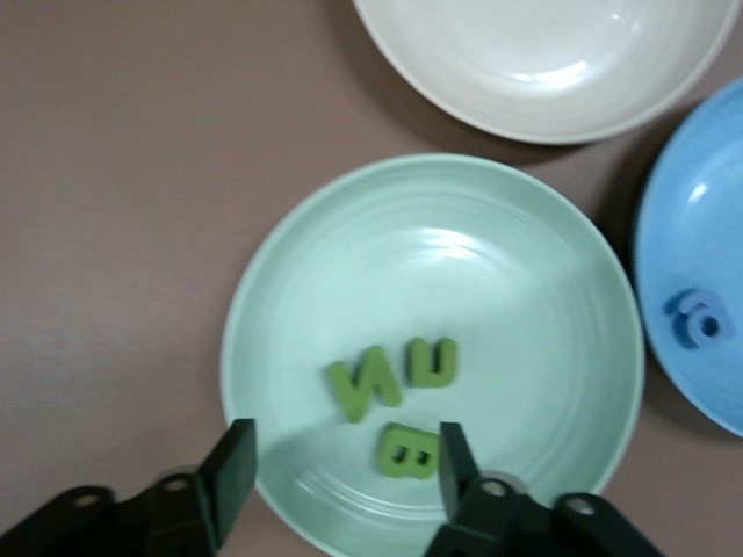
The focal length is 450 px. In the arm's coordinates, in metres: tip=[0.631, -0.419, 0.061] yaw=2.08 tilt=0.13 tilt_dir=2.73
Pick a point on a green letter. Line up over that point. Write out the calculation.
Green letter: at (375, 374)
Spot straight below the gripper: (342, 411)
Gap right in the image ≈ 0.016 m
Gap up in the image ≈ 0.017 m
Image right, in the arm's axes = (cos(yaw), sin(yaw)) = (cos(2.08), sin(2.08)) = (-0.487, 0.873)
Image up, in the arm's axes = (-sin(yaw), cos(yaw)) = (-0.873, -0.487)
Move = gap right × image right + gap up × image up = 0.016 × (-0.487, 0.873) + 0.017 × (-0.873, -0.487) = (-0.023, 0.006) m
Goal = tip + move = (0.631, -0.419) + (-0.023, 0.006) = (0.608, -0.413) m
Distance to move = √((-0.023)² + 0.006²) = 0.024 m
Already lined up (within 0.02 m)? 0.024 ≥ 0.02, so no
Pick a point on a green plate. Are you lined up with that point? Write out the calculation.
Green plate: at (432, 248)
Spot straight below the gripper: (342, 411)
Gap right in the image ≈ 0.047 m
Gap up in the image ≈ 0.078 m
Image right, in the arm's axes = (cos(yaw), sin(yaw)) = (cos(2.08), sin(2.08)) = (-0.487, 0.873)
Image up, in the arm's axes = (-sin(yaw), cos(yaw)) = (-0.873, -0.487)
Move = gap right × image right + gap up × image up = 0.047 × (-0.487, 0.873) + 0.078 × (-0.873, -0.487) = (-0.091, 0.003) m
Goal = tip + move = (0.631, -0.419) + (-0.091, 0.003) = (0.540, -0.416) m
Distance to move = √((-0.091)² + 0.003²) = 0.091 m
Lined up (within 0.02 m)? 0.091 ≥ 0.02, so no
